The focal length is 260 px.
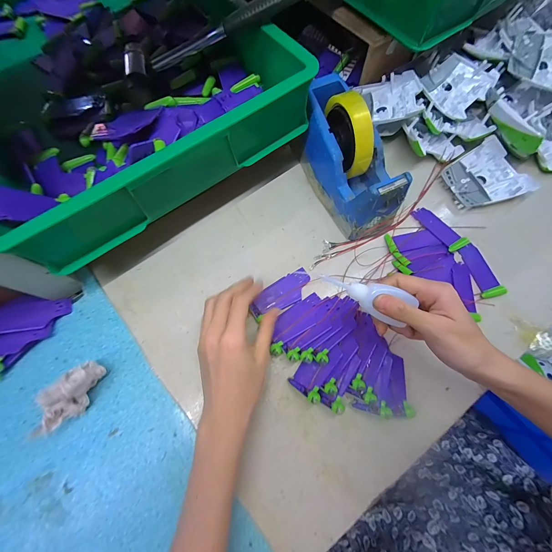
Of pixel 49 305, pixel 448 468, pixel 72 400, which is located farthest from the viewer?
pixel 448 468

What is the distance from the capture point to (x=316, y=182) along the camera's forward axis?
0.380m

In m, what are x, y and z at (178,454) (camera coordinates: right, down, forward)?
(-0.108, 0.198, 0.285)

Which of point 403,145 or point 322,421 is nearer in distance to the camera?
point 322,421

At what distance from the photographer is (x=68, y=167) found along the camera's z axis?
0.322 metres

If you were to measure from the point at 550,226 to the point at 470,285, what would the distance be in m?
0.154

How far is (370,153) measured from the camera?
30.7cm

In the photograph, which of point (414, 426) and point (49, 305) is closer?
point (414, 426)

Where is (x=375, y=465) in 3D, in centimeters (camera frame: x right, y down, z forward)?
(10.9, 20.6, 28.0)

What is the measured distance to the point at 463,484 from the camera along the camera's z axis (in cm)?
34.6

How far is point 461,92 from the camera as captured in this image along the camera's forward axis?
0.407m

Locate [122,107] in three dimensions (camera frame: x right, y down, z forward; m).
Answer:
(-0.198, -0.217, 0.333)

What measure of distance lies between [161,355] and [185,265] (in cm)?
12.1

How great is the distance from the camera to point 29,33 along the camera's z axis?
41.2cm

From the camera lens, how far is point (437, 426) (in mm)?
290

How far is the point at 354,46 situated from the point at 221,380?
56.0cm

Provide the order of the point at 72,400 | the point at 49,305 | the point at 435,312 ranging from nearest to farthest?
the point at 435,312 → the point at 72,400 → the point at 49,305

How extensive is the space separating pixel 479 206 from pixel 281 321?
329mm

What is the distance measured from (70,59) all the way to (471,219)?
0.630 meters

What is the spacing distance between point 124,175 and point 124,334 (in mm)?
196

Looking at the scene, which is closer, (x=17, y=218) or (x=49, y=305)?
(x=17, y=218)

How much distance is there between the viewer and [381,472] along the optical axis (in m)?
0.278

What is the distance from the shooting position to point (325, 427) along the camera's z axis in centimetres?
29.4
